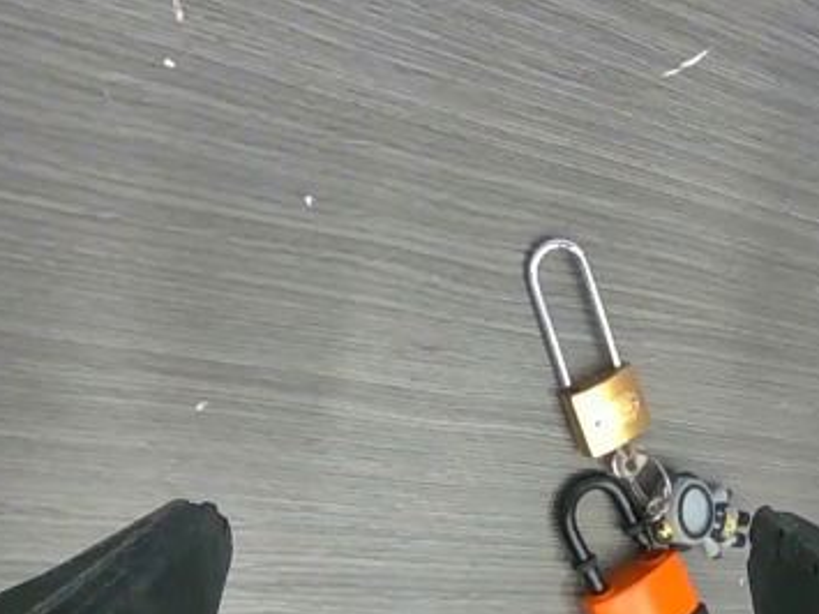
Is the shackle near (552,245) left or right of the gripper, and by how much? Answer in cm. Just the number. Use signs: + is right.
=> 2.2
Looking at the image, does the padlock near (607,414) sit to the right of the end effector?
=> yes
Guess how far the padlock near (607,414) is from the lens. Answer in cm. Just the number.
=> 33.5
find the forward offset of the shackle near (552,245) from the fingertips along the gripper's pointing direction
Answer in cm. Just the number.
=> 17.2
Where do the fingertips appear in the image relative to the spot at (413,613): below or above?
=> above
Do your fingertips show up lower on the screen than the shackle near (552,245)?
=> yes
